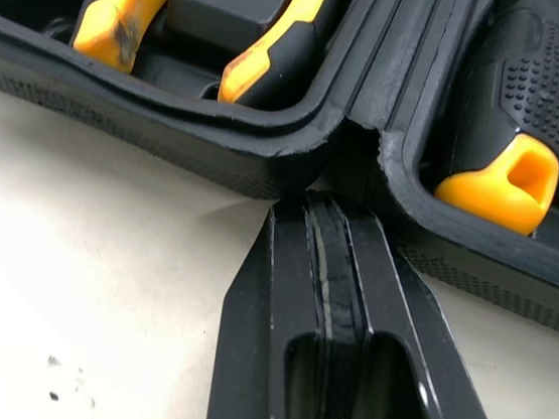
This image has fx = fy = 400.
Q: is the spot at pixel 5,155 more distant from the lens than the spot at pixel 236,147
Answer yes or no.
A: yes
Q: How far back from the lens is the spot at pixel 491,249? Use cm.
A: 6.2 cm
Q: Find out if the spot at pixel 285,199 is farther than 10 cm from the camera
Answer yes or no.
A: no
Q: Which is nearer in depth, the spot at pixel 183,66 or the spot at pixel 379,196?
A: the spot at pixel 379,196
